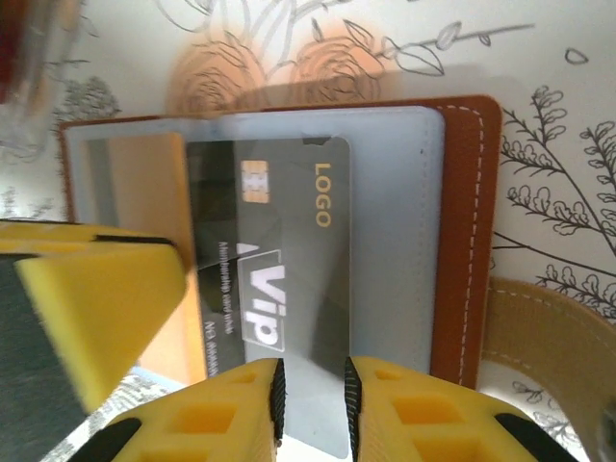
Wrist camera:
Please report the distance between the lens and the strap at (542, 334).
8.3 cm
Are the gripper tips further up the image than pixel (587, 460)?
Yes
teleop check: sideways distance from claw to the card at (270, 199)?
Left 1.1 cm
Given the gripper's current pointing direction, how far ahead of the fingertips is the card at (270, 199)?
2.2 cm
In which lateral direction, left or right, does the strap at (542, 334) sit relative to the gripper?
Right
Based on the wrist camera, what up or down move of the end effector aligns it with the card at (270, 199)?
Up 3.8 cm
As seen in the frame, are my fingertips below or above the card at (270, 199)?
Below
